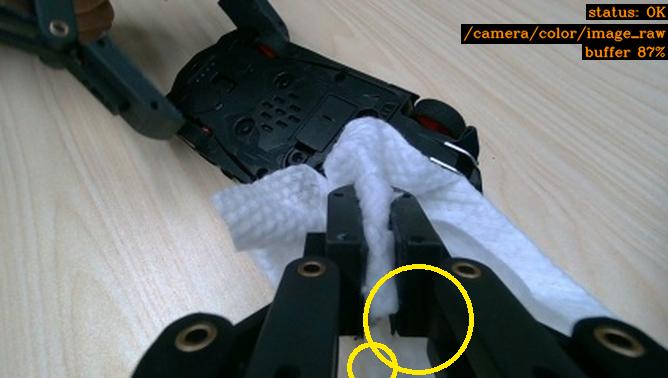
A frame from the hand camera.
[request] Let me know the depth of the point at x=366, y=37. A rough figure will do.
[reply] 22 cm
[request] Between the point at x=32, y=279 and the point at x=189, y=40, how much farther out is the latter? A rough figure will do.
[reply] 8 cm
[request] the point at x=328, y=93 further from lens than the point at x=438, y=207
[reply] yes
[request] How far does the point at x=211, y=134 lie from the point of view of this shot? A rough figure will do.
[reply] 15 cm
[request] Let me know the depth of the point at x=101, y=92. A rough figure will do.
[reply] 13 cm
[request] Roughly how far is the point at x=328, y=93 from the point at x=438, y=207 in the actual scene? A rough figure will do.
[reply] 7 cm
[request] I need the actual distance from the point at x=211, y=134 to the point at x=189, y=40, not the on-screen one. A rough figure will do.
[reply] 11 cm
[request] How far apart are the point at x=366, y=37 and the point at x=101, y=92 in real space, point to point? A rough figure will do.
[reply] 16 cm
